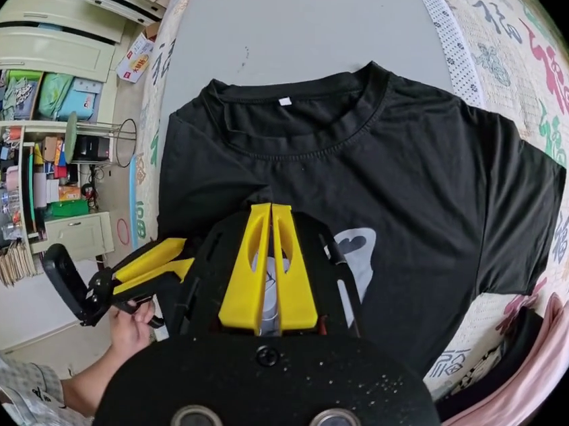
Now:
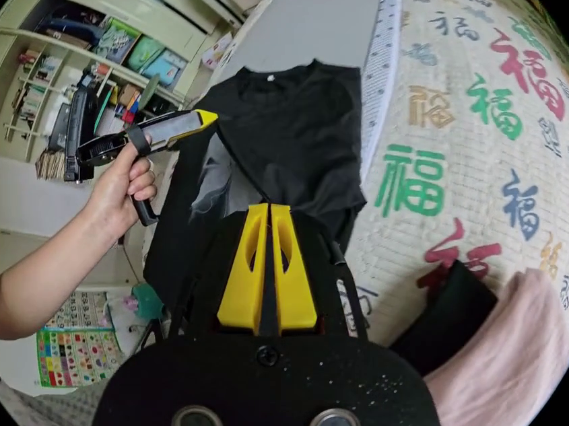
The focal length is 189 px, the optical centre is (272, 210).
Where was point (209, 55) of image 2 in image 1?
[125, 67]
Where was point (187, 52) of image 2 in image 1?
[99, 72]
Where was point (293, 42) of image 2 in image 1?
[290, 41]
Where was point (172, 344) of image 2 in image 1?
on the gripper
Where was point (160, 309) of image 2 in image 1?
hidden
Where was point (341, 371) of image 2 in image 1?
on the gripper
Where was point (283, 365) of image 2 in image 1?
on the gripper
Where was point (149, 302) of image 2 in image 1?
hidden
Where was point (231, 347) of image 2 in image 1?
on the gripper
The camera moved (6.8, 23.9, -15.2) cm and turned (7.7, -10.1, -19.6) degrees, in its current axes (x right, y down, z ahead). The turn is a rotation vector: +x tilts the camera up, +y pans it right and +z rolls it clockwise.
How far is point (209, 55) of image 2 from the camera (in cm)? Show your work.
Match in image 1: (125, 67)
Lens distortion: too large to triangulate
Estimated depth ≈ 127.9 cm
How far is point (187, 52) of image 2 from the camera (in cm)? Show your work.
Match in image 1: (99, 72)
Lens distortion: too large to triangulate
Estimated depth ≈ 147.5 cm
